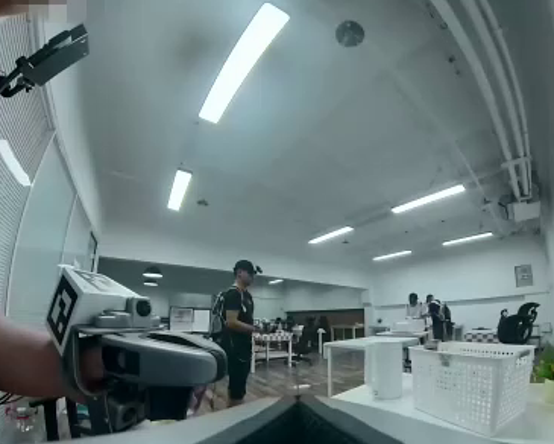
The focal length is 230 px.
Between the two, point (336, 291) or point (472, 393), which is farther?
point (336, 291)

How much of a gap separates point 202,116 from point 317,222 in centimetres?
467.3

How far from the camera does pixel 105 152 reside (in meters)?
3.637

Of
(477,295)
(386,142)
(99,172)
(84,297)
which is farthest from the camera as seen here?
(477,295)

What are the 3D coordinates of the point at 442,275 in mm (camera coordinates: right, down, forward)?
(4612, 1299, 5358)

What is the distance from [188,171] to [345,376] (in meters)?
4.094

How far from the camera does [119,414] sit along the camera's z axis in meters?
0.136

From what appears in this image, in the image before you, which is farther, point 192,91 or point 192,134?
point 192,134

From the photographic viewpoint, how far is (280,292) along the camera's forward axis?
6.054 metres

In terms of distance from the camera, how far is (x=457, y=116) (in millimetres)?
2598

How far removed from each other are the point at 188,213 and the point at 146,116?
2.476m

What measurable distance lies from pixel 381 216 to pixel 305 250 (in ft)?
7.169

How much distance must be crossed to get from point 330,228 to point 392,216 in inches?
69.78

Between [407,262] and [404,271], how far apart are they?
28.8 cm

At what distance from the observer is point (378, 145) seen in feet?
11.493

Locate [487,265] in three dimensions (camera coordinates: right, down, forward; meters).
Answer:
(5.511, 0.820, 4.575)

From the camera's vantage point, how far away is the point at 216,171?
439.3 centimetres

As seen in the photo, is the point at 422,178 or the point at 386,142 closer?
the point at 386,142

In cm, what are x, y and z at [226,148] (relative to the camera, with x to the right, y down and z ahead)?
(-81.4, -121.4, 382.0)

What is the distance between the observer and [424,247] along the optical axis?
5.534 meters

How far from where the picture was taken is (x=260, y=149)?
3.855 meters

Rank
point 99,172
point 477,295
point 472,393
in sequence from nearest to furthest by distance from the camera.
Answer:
point 472,393
point 99,172
point 477,295

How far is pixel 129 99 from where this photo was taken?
2779 mm
